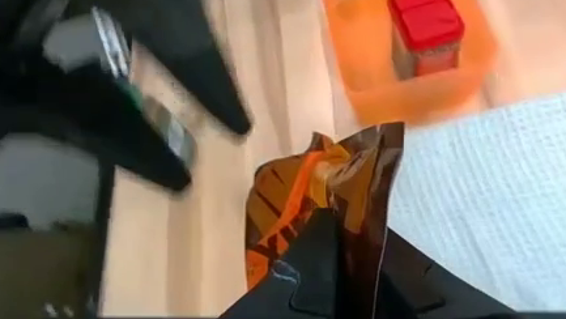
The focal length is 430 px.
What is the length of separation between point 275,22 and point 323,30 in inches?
2.36

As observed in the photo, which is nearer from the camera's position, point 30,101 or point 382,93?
point 30,101

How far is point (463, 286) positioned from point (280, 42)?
0.433m

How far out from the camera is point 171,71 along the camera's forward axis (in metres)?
0.144

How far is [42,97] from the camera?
6.37 inches

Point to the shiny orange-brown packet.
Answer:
(313, 208)

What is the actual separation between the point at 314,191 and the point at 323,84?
314 mm

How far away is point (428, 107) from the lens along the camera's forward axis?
1.229ft

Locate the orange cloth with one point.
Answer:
[354,179]

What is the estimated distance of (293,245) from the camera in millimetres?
83

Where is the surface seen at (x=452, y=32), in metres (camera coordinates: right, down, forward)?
(0.132, -0.099, 0.321)

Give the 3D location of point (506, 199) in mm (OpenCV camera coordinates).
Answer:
(179, 32, 331)

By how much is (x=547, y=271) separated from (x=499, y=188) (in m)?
0.070

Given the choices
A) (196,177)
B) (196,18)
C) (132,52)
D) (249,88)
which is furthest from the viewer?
(132,52)

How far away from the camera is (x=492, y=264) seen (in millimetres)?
314

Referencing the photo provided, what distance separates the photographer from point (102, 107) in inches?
6.93

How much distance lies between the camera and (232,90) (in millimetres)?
156

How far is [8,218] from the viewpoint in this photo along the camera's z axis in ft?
1.511

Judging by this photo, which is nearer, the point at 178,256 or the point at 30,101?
the point at 30,101
